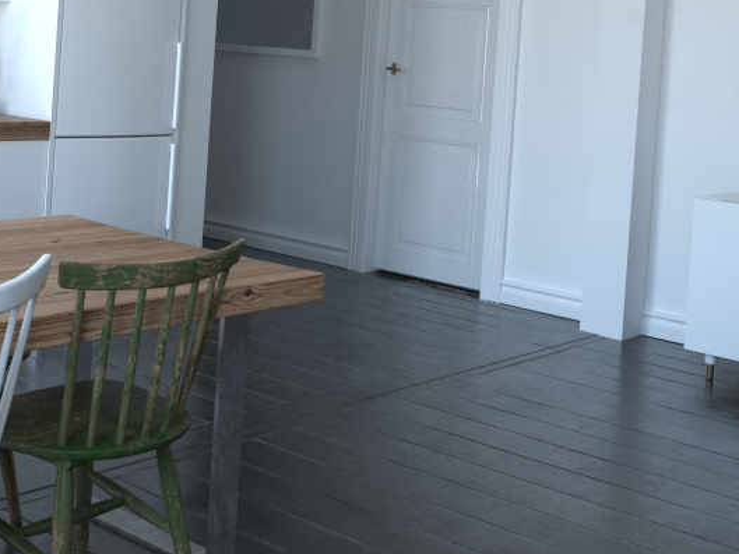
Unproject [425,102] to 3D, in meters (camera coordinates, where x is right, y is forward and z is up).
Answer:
(0.29, 6.53, 0.92)

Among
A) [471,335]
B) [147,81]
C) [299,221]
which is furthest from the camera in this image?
[299,221]

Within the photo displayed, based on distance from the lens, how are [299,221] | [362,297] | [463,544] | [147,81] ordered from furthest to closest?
[299,221]
[362,297]
[147,81]
[463,544]

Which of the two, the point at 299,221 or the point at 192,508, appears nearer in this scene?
the point at 192,508

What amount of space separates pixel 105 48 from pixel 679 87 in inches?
99.3

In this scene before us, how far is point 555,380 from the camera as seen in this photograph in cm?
490

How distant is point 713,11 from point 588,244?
1204 mm

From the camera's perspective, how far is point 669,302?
18.5ft

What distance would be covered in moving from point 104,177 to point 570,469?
225cm

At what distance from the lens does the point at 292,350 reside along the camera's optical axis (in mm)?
5131

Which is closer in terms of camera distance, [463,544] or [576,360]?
[463,544]

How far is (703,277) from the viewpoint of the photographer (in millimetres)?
4893

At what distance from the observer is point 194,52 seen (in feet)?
17.6

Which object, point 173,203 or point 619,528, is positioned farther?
point 173,203

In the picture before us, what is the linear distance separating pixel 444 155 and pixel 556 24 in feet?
3.26

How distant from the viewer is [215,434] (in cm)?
301

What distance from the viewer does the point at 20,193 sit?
4.79 metres

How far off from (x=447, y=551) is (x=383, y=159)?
3748mm

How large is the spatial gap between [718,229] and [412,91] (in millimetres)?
2252

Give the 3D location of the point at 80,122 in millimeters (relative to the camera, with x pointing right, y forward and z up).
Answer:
(-1137, 4903, 611)

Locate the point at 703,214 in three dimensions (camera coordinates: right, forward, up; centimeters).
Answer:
(133, 485, 24)

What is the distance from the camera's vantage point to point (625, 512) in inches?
141

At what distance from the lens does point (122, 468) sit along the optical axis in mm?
3733
